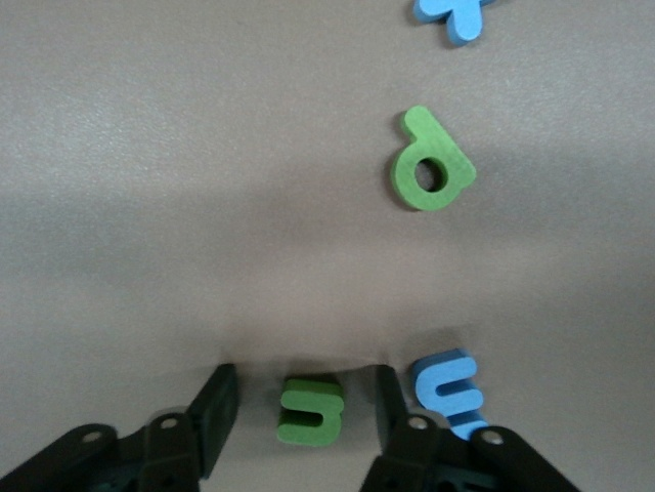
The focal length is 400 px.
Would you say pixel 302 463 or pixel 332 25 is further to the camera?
pixel 302 463

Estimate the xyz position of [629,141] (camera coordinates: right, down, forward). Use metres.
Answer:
(0.104, -0.038, 0.136)

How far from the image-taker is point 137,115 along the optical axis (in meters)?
0.133

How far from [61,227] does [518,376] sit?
179 millimetres

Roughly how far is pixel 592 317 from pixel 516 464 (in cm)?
8.1

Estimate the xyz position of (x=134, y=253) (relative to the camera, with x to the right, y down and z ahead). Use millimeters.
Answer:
(-71, 1, 142)

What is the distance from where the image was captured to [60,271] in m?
0.143

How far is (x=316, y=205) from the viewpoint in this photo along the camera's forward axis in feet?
0.458

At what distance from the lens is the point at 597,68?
13.1 centimetres

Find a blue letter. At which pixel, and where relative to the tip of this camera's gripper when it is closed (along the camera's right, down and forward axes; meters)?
(449, 396), offset (0.055, -0.008, -0.017)

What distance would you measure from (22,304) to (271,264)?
94mm

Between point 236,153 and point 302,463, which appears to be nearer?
point 236,153

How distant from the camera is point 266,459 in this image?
16.0 cm

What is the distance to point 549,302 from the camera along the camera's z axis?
0.148 m

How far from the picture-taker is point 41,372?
0.495ft

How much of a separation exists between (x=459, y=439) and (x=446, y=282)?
5.3 cm

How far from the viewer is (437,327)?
14.9 centimetres

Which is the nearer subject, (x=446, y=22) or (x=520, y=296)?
(x=446, y=22)
